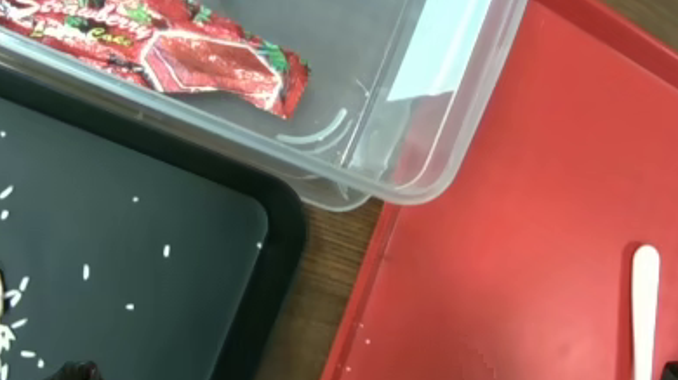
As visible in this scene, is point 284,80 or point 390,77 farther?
point 390,77

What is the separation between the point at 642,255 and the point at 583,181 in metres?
0.068

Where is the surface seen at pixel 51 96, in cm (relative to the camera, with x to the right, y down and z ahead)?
(-12.0, -4.0, 24.7)

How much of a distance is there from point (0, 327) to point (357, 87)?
0.634 feet

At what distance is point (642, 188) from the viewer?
355mm

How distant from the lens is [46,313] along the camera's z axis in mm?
254

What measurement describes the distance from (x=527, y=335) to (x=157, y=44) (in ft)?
0.839

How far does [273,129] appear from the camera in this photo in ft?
0.910

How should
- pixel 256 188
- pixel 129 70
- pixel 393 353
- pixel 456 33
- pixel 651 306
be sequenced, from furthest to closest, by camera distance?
pixel 651 306, pixel 393 353, pixel 256 188, pixel 129 70, pixel 456 33

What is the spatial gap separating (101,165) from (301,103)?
3.76 inches

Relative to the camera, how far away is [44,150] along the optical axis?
25.3 cm

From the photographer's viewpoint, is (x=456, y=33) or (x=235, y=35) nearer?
(x=456, y=33)

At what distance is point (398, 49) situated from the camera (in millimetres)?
291

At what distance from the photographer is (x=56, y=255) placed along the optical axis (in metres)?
0.255

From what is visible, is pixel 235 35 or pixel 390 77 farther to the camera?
pixel 390 77

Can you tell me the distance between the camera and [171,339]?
10.64 inches

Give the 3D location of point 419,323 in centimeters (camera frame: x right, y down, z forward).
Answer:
(4.5, 7.4, 30.8)

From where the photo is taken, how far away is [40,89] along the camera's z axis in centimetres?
24.6

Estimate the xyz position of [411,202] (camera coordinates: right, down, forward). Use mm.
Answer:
(26, 4, 198)

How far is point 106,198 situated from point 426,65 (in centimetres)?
15.5

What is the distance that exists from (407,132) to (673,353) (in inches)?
10.79

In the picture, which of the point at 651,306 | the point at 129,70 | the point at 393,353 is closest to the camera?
the point at 129,70

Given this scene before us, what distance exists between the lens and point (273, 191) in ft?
0.901
